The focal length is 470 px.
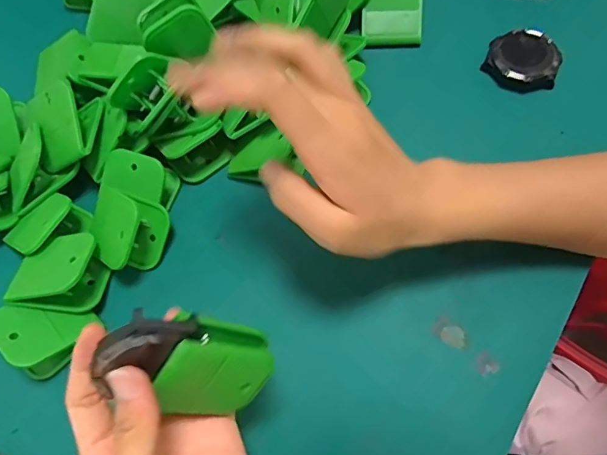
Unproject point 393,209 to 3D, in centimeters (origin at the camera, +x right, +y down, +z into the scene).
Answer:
(4.6, -0.8, 23.6)

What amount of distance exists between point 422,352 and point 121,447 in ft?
0.59

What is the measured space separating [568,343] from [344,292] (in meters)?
0.69

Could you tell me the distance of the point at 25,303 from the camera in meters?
0.30

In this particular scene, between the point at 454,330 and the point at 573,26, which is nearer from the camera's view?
the point at 454,330

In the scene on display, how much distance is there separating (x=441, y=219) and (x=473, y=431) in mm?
127

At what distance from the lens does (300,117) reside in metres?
0.21

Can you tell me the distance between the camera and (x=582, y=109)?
719 mm

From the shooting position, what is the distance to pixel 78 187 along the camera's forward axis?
0.35 metres

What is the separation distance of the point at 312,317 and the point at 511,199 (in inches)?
5.41

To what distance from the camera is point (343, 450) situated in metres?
0.27

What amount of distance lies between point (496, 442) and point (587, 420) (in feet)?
0.76

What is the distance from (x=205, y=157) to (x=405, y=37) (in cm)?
18.4

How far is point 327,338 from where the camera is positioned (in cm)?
29.2

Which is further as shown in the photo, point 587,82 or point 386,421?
point 587,82

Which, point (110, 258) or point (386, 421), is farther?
point (110, 258)

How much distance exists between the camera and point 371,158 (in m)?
0.23

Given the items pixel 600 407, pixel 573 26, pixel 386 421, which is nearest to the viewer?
pixel 386 421

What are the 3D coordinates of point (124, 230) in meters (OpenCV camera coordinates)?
(-0.113, 0.003, 0.303)

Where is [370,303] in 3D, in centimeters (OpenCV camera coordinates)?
(4.4, 5.0, 29.8)

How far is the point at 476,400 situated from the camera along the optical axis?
0.27m

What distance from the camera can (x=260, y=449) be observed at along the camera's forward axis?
0.27 m

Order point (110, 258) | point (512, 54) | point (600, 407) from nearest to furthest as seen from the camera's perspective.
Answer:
point (110, 258) → point (512, 54) → point (600, 407)
